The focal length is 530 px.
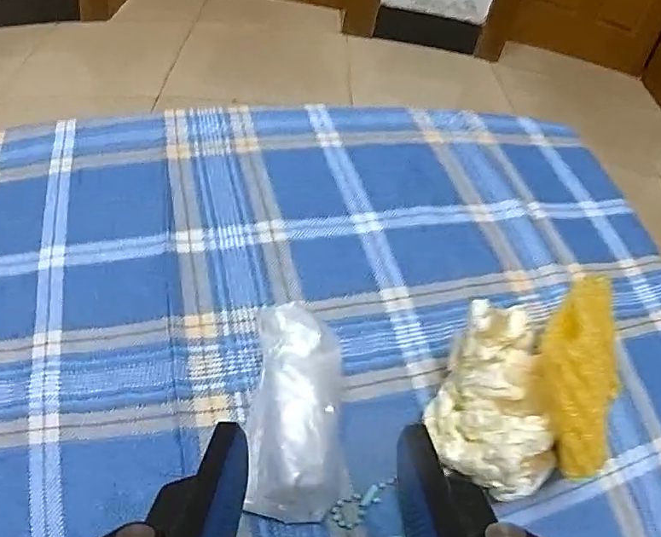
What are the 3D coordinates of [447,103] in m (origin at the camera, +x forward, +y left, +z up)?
(1.426, -0.333, 0.475)

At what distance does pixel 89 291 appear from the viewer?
0.694 feet

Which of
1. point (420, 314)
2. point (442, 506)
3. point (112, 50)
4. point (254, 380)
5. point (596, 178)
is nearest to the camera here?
point (442, 506)

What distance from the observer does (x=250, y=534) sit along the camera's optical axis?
15.9cm

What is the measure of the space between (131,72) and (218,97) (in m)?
0.292

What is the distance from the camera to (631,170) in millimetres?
1404

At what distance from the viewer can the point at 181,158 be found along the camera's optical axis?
27.2cm

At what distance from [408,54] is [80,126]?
1.489m

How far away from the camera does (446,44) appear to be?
64.26 inches

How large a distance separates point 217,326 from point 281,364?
50 millimetres

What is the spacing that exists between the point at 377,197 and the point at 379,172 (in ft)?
0.069

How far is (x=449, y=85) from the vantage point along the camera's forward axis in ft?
4.917

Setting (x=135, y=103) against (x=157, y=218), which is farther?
(x=135, y=103)

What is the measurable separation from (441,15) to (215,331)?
1644mm

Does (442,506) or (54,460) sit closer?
(442,506)

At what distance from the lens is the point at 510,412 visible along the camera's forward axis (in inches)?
6.49

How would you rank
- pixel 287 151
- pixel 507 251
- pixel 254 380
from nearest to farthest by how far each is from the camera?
pixel 254 380, pixel 507 251, pixel 287 151

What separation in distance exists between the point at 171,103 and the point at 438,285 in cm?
118.7

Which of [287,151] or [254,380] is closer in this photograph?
[254,380]

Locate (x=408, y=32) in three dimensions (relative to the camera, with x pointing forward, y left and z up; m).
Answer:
(1.602, -0.255, 0.784)

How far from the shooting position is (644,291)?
263 mm

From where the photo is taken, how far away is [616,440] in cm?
19.9

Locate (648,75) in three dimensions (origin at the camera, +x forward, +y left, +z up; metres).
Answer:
(1.864, -1.373, 0.862)
